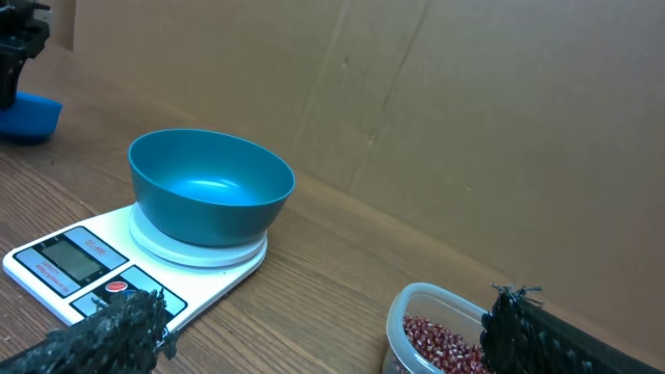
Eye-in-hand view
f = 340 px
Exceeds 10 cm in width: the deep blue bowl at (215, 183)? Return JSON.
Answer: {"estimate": true}
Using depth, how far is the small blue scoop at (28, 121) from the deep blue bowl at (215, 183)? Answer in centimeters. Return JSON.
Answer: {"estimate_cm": 24.3}
